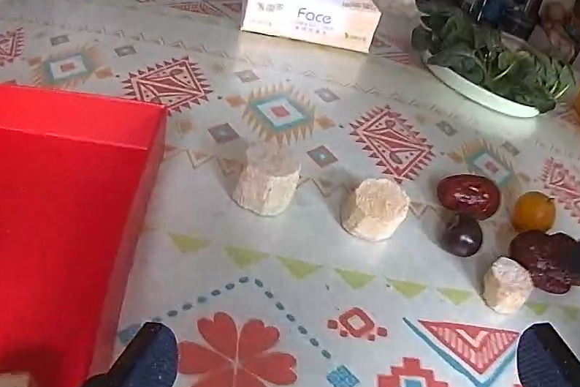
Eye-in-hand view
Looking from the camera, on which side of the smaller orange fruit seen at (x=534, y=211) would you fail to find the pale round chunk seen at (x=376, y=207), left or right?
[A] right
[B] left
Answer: A
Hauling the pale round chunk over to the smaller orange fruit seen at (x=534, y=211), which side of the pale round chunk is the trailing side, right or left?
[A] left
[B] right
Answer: A
